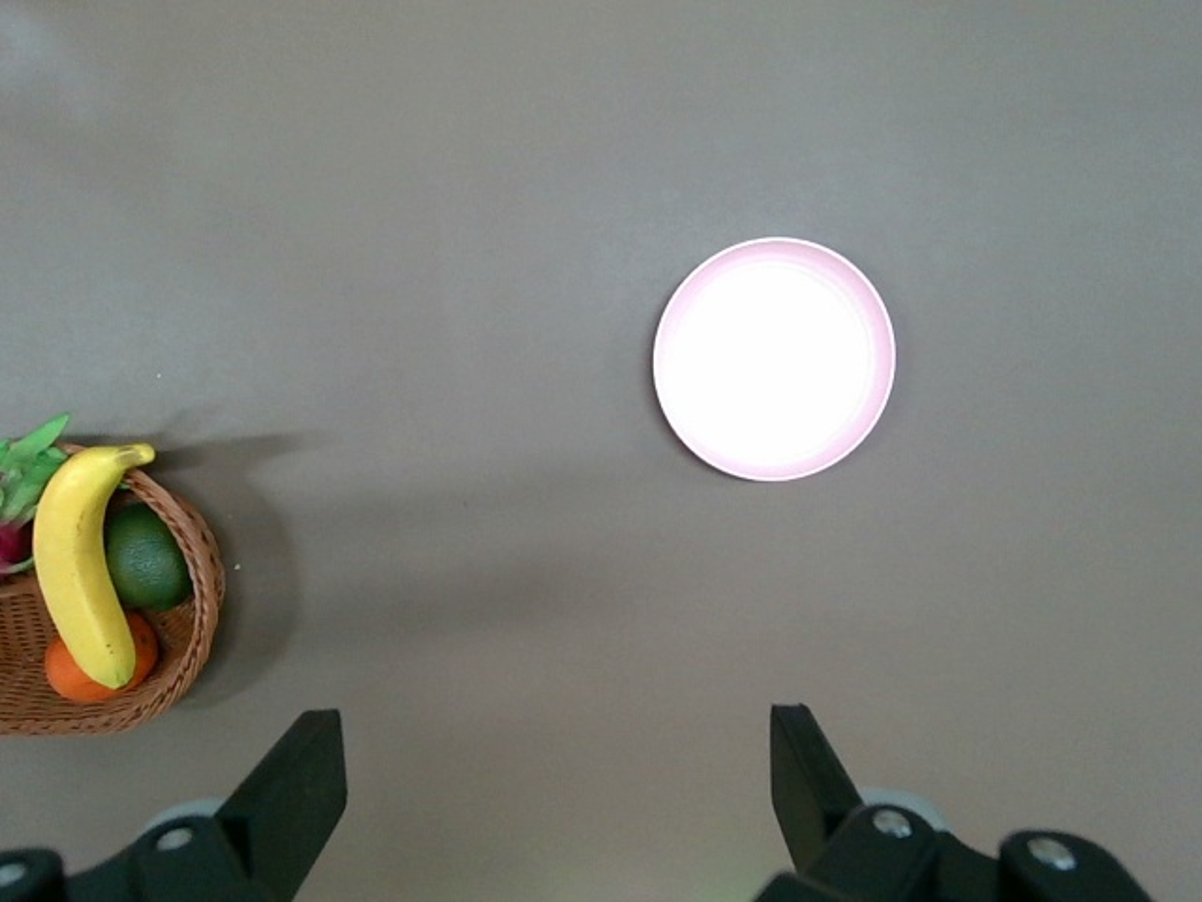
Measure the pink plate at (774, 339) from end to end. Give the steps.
Real size: about 19.6 cm
Endpoints: (774, 237), (774, 480)
Size in the image = 480 - 237 = 243 px
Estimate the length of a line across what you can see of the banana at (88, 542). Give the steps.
Real size: about 16.8 cm
Endpoints: (77, 664), (98, 445)
Size in the image = sqrt((98 - 77)^2 + (664 - 445)^2) = 220 px
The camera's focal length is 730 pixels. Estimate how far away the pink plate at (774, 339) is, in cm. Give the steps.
Distance = focal length * real size / size in the image = 730 * 19.6 / 243 = 58.9 cm
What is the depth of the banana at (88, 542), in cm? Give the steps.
Distance = focal length * real size / size in the image = 730 * 16.8 / 220 = 55.7 cm
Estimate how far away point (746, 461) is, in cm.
60.7
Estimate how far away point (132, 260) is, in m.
0.611
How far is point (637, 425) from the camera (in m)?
0.620
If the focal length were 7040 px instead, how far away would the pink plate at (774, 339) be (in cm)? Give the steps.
Distance = focal length * real size / size in the image = 7040 * 19.6 / 243 = 567.8 cm
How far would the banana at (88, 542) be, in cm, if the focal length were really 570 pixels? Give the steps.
Distance = focal length * real size / size in the image = 570 * 16.8 / 220 = 43.5 cm
